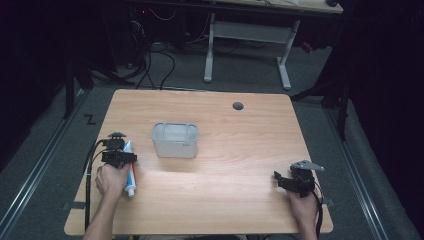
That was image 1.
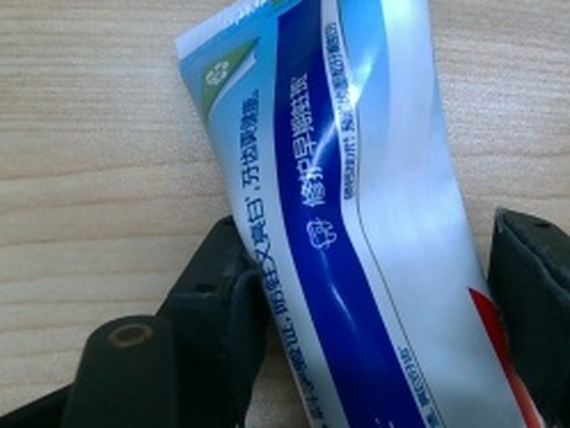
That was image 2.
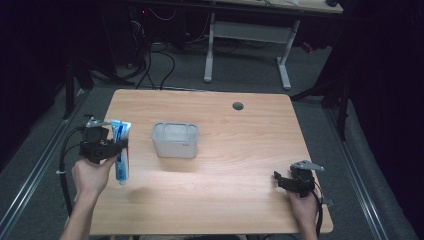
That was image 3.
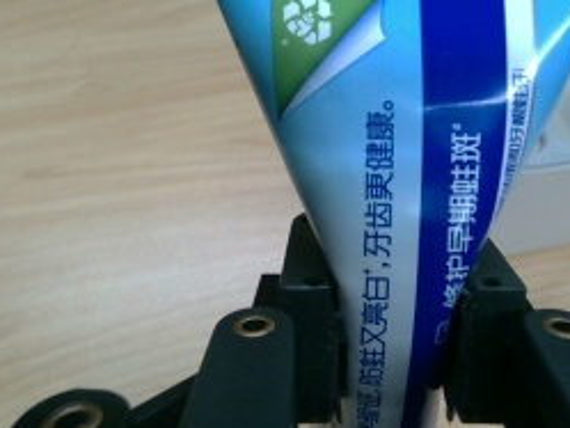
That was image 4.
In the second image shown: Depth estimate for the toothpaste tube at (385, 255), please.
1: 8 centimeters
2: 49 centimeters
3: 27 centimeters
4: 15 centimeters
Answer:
1
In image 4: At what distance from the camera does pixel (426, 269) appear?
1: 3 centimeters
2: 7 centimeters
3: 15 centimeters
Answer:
2
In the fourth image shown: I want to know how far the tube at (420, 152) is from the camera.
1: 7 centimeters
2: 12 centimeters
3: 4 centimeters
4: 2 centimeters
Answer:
1
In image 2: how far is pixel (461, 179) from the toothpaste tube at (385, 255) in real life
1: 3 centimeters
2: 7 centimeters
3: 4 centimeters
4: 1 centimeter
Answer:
3
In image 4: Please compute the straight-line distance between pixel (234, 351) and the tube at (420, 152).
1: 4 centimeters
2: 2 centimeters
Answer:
1
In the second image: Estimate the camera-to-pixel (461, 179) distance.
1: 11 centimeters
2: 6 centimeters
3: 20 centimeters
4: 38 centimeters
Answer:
1
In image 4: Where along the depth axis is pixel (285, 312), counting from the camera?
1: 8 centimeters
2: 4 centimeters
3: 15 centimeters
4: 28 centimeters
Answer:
1
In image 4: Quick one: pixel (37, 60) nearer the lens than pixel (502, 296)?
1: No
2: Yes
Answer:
1
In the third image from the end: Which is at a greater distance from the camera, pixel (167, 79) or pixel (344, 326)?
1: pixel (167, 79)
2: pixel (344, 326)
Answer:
1
